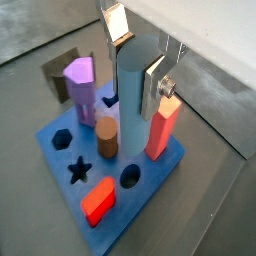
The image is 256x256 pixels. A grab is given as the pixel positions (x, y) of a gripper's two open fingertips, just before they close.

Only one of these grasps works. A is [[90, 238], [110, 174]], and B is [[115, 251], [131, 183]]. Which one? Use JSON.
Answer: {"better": "A", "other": "misses"}

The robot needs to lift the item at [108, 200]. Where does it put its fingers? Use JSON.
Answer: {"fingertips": [[79, 218], [118, 186]]}

